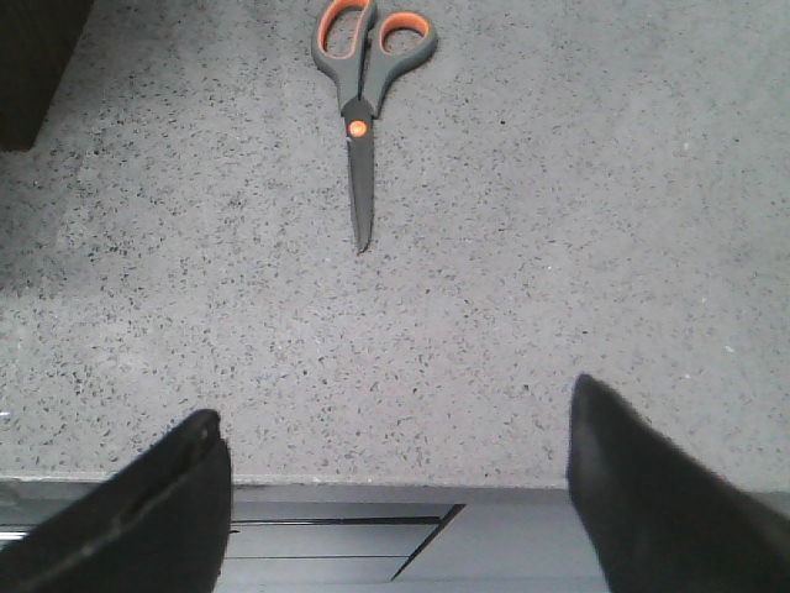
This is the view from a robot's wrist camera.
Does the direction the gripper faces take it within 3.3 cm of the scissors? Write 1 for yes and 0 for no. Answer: 0
